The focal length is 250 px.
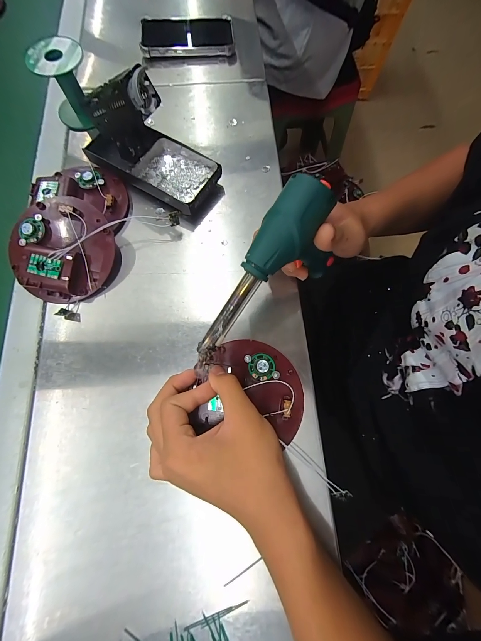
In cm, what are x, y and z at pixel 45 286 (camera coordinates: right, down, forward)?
(-21.6, -3.7, 27.3)

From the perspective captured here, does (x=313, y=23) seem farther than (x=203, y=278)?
Yes

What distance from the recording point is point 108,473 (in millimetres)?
243

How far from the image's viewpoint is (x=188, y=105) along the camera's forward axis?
0.38 metres

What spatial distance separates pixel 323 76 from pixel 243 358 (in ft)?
2.88

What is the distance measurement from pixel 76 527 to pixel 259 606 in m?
0.18

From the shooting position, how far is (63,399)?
0.26 m

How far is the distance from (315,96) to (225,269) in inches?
31.39

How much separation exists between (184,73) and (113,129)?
0.690 feet

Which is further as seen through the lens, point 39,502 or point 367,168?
point 367,168

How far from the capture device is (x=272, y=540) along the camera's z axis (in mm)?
173

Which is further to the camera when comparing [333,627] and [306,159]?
[306,159]

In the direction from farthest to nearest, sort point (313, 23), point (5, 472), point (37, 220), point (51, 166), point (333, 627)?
point (313, 23) > point (51, 166) > point (37, 220) > point (5, 472) > point (333, 627)

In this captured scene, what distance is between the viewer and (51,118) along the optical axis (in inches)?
15.39

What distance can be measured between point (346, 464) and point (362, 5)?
3.340ft

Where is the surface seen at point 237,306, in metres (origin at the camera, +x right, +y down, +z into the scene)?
(-0.003, -0.012, 0.215)

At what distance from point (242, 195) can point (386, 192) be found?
183 millimetres

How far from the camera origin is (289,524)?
0.565 feet

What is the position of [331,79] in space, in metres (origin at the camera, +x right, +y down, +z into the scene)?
(0.259, -0.691, 0.716)

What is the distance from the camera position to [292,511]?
175 mm

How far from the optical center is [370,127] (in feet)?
4.96

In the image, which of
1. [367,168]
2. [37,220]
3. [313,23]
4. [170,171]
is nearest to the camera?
[37,220]

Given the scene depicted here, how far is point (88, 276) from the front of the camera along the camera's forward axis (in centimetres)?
28.7
